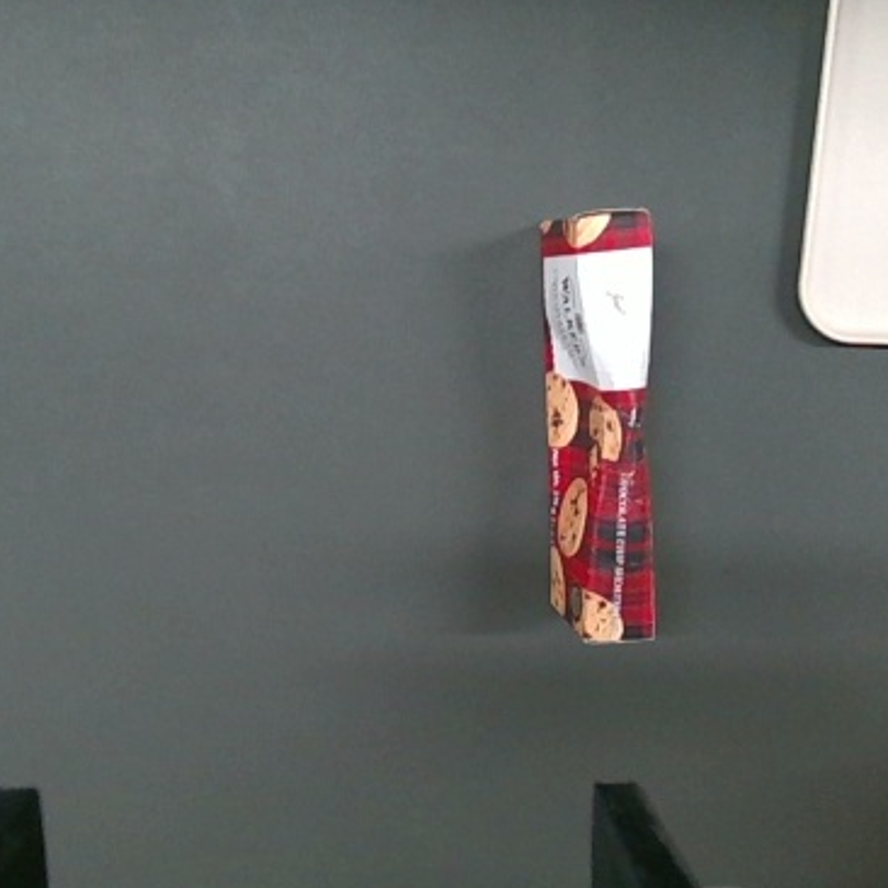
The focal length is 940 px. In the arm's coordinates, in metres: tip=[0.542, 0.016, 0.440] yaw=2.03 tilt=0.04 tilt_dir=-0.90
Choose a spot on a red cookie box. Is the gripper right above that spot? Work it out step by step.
Red cookie box: pixel (598, 255)
Spot straight below the gripper: (381, 451)
Offset right in the picture: about 0.115 m
Offset up in the picture: about 0.114 m
Picture right, in the arm's axes = (cos(yaw), sin(yaw)) = (cos(2.03), sin(2.03)) = (-0.443, 0.896)
Picture up, in the arm's axes = (-sin(yaw), cos(yaw)) = (-0.896, -0.443)
Move = offset right * picture right + offset up * picture up = 0.115 * (-0.443, 0.896) + 0.114 * (-0.896, -0.443) = (-0.153, 0.053) m
Target = tip + move = (0.542, 0.016) + (-0.153, 0.053) = (0.389, 0.069) m
Length of the move = sqrt((-0.153)^2 + 0.053^2) = 0.162 m
Lined up (within 0.02 m)? 0.162 >= 0.02, so no
